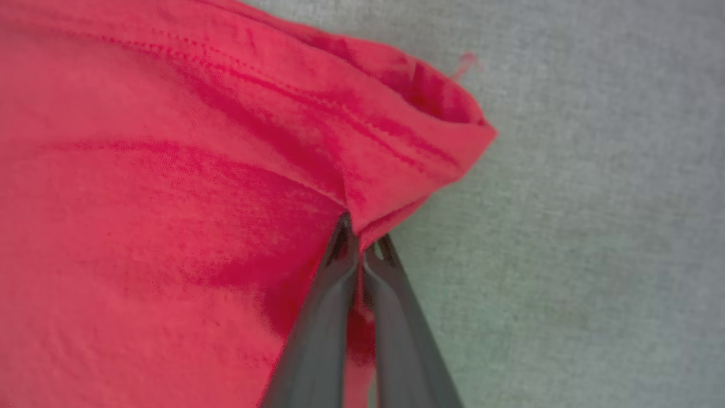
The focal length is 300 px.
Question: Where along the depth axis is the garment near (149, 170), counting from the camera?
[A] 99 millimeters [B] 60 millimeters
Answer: A

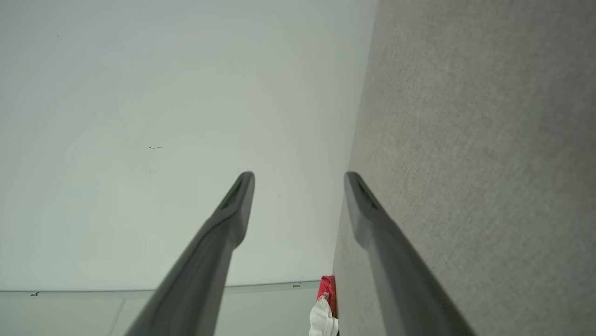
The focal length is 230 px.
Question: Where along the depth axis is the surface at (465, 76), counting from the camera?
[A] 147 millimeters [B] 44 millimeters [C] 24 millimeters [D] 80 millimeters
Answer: A

